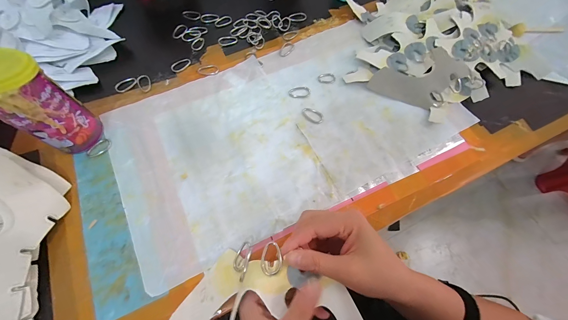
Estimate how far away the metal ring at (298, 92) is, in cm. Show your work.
Endpoints: (288, 93), (310, 91)
True span: about 3.5 cm
Apparent span = sqrt((310 - 288)^2 + (93 - 91)^2) = 22 px
Focal length: about 250 px
Depth = focal length * true span / apparent span = 250 * 3.5 / 22 = 39.8 cm
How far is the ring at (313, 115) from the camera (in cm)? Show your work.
Endpoints: (301, 110), (323, 120)
True span: about 3.6 cm
Apparent span = sqrt((323 - 301)^2 + (120 - 110)^2) = 24 px
Depth = focal length * true span / apparent span = 250 * 3.6 / 24 = 37.5 cm
